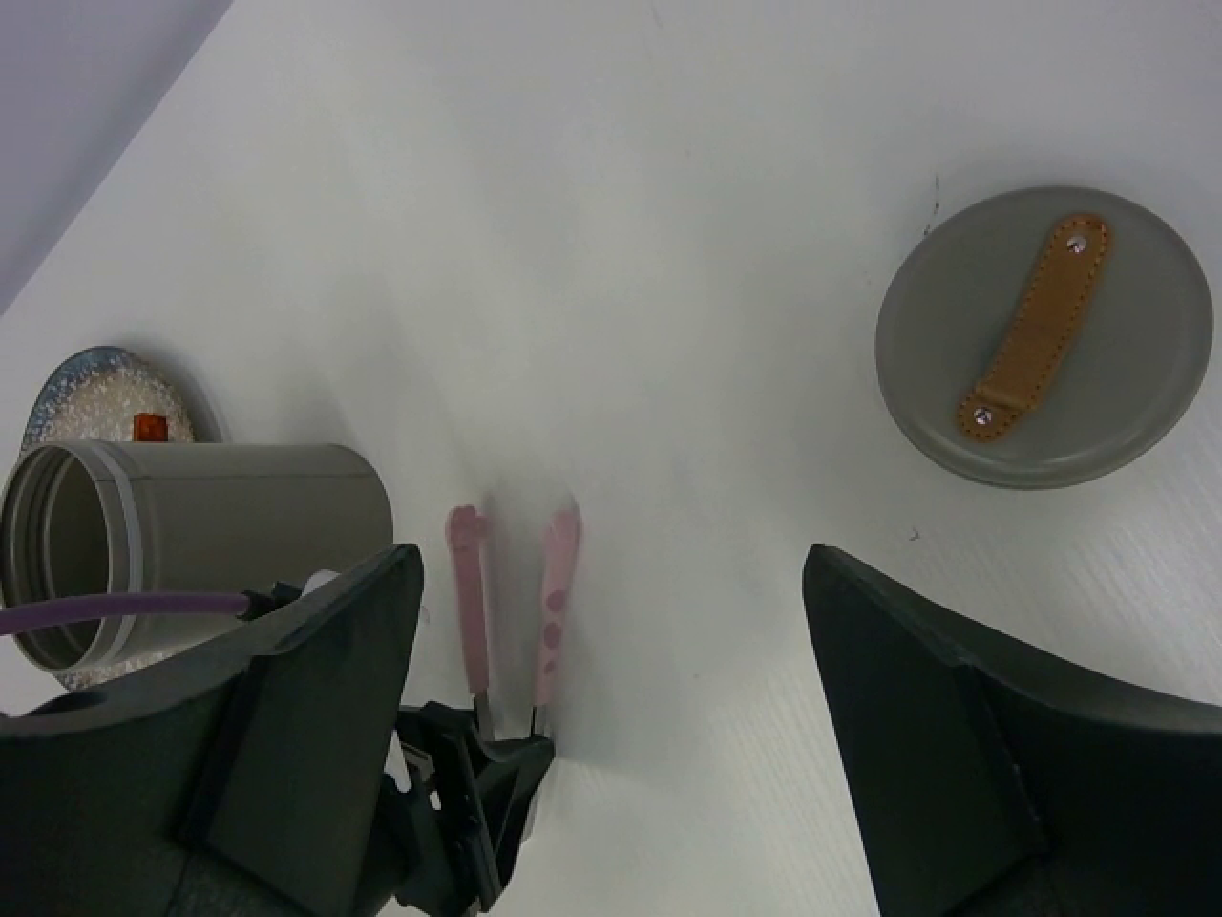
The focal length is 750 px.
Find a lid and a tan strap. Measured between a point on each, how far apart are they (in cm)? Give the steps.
Lid: pixel (1131, 373), depth ≈ 24.9 cm
Tan strap: pixel (1051, 316), depth ≈ 25.3 cm
Gap in the image plane ≈ 3.2 cm
Depth gap = 25.3 - 24.9 = 0.4 cm
Total distance = √(gap in the image plane² + depth gap²) = √(3.2² + 0.4²) = 3.2 cm
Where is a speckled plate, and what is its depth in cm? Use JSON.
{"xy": [90, 400], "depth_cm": 58.3}
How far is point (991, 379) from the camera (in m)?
0.258
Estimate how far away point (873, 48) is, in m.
0.307
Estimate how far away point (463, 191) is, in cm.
41.2
